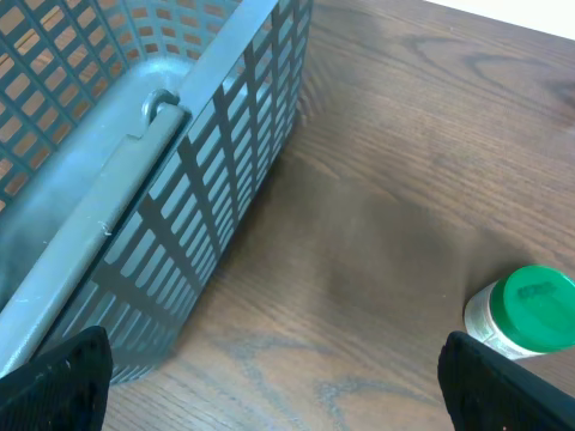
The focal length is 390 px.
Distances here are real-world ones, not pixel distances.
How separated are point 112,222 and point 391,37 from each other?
529mm

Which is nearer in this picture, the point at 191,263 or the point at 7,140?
the point at 191,263

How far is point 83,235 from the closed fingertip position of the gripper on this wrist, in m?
0.080

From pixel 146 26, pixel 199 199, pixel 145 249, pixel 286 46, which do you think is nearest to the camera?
pixel 145 249

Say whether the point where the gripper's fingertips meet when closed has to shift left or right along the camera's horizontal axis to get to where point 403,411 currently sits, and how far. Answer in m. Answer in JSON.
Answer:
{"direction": "right", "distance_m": 0.107}

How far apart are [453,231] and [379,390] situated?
0.603 feet

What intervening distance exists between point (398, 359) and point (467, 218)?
0.173m

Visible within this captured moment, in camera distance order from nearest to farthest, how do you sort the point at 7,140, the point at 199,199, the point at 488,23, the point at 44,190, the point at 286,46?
the point at 199,199, the point at 286,46, the point at 7,140, the point at 44,190, the point at 488,23

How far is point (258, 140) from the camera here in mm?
316

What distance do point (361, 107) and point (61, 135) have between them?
360 millimetres

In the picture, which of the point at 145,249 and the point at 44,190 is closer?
the point at 145,249

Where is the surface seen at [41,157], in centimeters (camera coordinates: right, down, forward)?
(-27.3, -6.5, 42.0)

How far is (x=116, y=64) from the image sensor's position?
46.7 cm

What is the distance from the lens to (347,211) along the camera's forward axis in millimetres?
435

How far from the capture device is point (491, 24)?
0.557 m

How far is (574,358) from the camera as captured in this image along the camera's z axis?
1.204 feet

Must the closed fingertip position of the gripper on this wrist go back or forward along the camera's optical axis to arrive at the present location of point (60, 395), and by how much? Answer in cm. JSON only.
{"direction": "back", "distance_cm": 2.1}

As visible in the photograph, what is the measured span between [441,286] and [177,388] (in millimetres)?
277

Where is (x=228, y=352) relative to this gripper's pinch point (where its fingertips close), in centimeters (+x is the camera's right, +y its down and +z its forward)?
(-5.4, 9.8, 27.8)

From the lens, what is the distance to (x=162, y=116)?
0.490 feet

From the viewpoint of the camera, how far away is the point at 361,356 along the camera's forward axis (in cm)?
37.0

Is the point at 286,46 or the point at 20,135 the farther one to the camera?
the point at 20,135

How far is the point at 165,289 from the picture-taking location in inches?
10.06

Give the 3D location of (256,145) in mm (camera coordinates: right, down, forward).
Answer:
(-25, -57, 319)

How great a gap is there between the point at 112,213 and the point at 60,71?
36.1 centimetres

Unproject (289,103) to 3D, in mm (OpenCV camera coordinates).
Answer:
(1, -105, 366)

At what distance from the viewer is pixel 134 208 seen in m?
0.167
